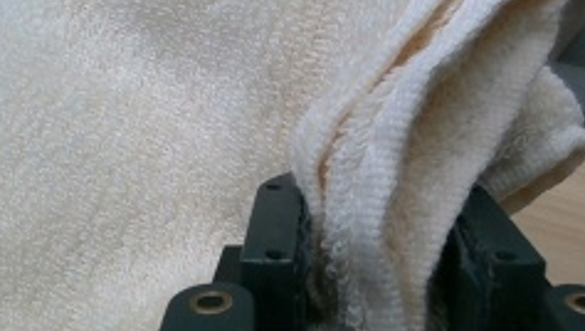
Input: Estimate the camera's range to the spot at pixel (551, 329).
Output: It's 6.5 centimeters away.
Input: How much greater is the camera distance to the spot at pixel (583, 80) than to the spot at pixel (494, 319)?
Output: About 135.1 centimeters.
Input: In the actual world, the spot at pixel (551, 329) is how far from the spot at pixel (494, 319)?
Output: Close to 0.9 centimeters.
